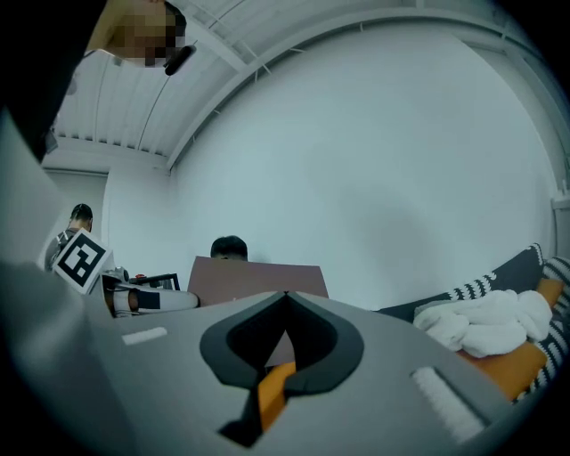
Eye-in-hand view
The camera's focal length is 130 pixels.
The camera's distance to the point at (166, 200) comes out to 78.5in.
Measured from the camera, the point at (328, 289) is 25.4in away.
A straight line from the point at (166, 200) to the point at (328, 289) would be 113.6in long.
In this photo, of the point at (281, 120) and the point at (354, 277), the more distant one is the point at (281, 120).
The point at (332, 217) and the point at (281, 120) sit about 31.3in from each other.
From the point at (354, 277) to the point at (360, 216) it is 11.5in.
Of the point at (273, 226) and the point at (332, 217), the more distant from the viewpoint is the point at (273, 226).
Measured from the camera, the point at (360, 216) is 23.0in away.
